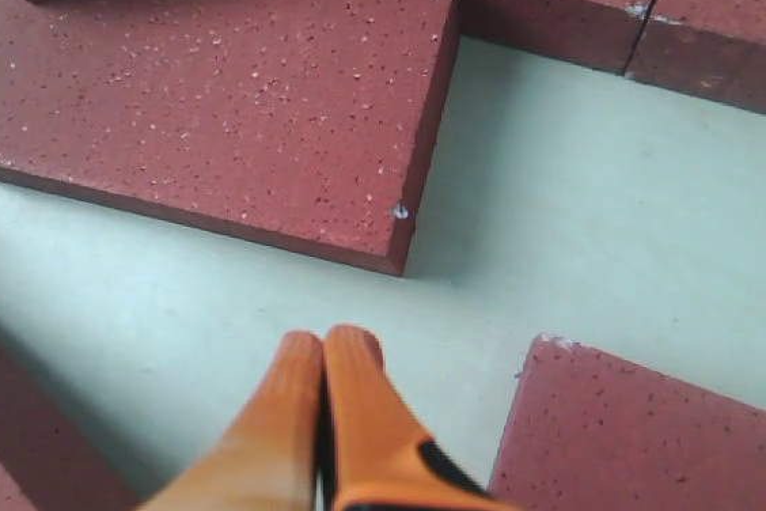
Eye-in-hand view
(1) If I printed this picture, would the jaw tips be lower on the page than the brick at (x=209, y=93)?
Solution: Yes
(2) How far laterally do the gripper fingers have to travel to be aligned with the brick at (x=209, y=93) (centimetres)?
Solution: Left by 4.7 centimetres
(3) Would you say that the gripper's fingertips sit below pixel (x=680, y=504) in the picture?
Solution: No
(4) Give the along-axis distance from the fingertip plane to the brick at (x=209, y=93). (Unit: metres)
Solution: About 0.177 metres
